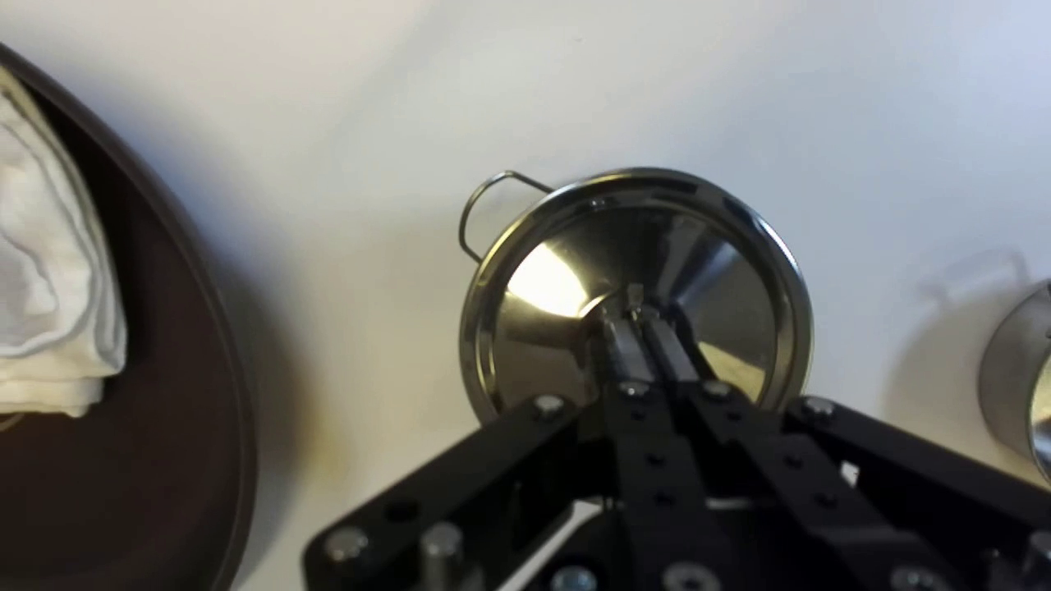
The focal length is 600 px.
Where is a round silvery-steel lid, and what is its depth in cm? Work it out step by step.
Pixel: (640, 231)
Edge pixels: (465, 298), (803, 283)
Apparent span = √((803 - 465)² + (298 - 283)²) = 338 px
True span ≈ 10.6 cm
Depth = focal length × true span / apparent span = 600 × 10.6 / 338 = 18.8 cm
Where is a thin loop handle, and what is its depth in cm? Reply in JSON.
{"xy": [520, 177], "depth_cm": 25.4}
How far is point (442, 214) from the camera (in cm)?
26.1
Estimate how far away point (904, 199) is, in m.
0.250
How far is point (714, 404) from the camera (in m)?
0.124
